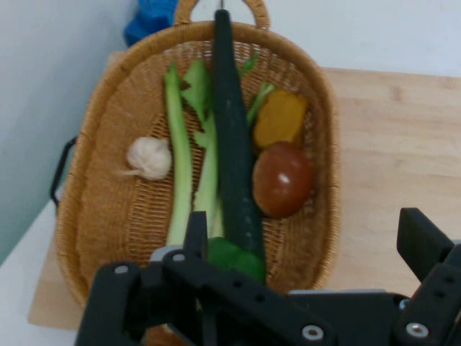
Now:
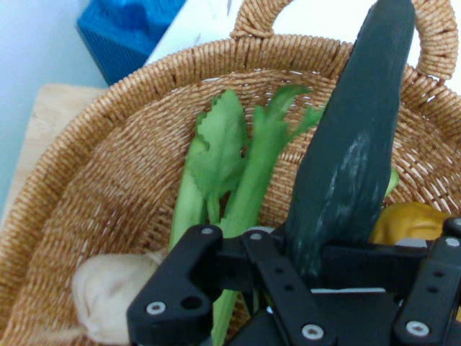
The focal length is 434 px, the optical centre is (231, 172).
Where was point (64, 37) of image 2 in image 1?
[116, 38]
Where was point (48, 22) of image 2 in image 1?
[108, 27]
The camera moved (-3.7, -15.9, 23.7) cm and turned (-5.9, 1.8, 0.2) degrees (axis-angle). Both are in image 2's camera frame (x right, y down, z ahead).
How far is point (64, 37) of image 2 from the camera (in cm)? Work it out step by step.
Same point in image 1: (116, 38)
Lens distortion: small
With the camera's turn undone = (116, 38) rotated by (5.9, -1.8, -0.2) degrees = (96, -14)
Disparity in y = -14 - 37 = -51 px
Pixels from centre = -14 - 172 = -186 px
Depth = (focal length * move down - pixels from centre * move ahead) / disparity = (434 * (-15.9) - (-186) * 23.7) / (-51) = (-6900.6 - (-4408.2)) / (-51) = -2492.4 / (-51) = 48.9 cm
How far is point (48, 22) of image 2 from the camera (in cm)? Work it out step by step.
Same point in image 1: (108, 27)
Lens distortion: small
With the camera's turn undone = (108, 27) rotated by (5.9, -1.8, -0.2) degrees = (87, -26)
Disparity in y = -26 - 22 = -48 px
Pixels from centre = -26 - 172 = -198 px
Depth = (focal length * move down - pixels from centre * move ahead) / disparity = (434 * (-15.9) - (-198) * 23.7) / (-48) = (-6900.6 - (-4692.6)) / (-48) = -2208 / (-48) = 46.0 cm
